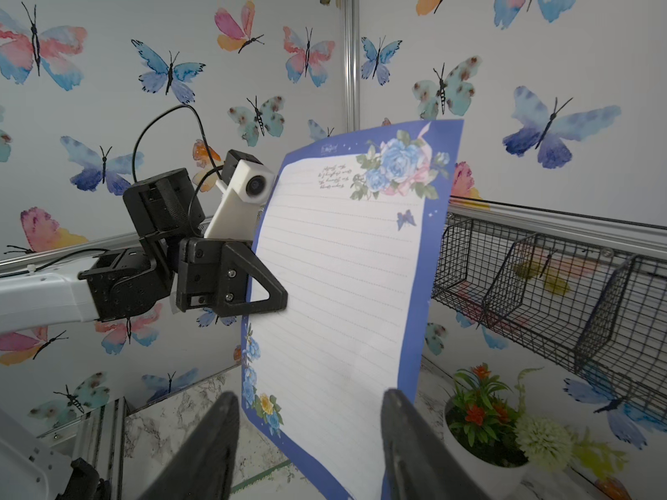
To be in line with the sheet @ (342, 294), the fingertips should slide 2.5 centimetres to the right.
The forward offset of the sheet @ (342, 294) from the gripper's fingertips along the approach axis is 9.2 centimetres.
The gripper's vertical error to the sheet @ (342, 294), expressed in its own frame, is 2.1 centimetres down.
